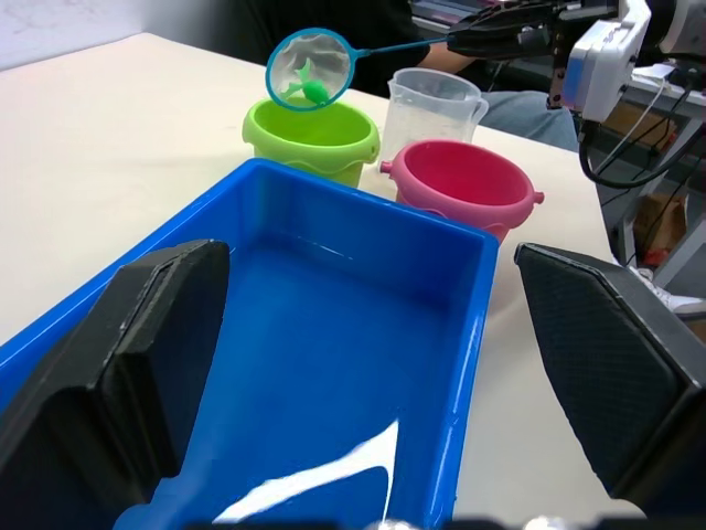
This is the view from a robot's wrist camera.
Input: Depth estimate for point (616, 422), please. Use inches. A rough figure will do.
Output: about 3 in
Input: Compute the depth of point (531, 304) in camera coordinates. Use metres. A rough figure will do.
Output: about 0.10 m
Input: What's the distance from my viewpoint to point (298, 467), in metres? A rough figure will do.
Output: about 0.23 m
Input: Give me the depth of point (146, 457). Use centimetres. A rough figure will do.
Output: about 7 cm
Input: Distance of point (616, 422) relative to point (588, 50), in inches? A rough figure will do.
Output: about 9 in
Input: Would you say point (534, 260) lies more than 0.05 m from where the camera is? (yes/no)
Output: yes
